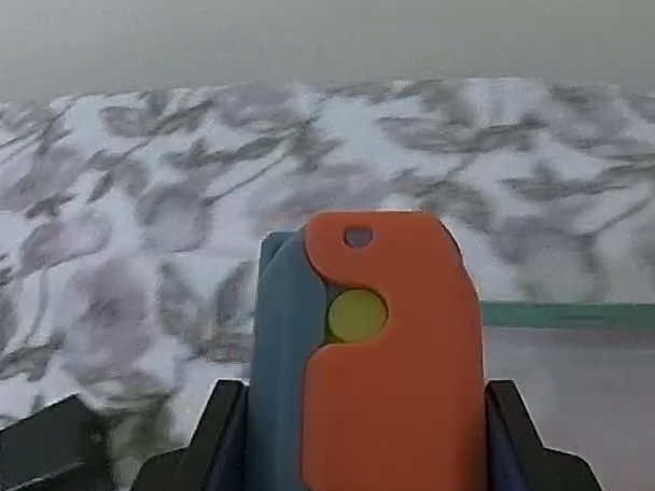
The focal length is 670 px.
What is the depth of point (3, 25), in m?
0.478
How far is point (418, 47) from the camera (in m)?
0.419
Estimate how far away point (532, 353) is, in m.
0.279
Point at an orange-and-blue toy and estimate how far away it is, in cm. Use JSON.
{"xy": [365, 459], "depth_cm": 9.9}
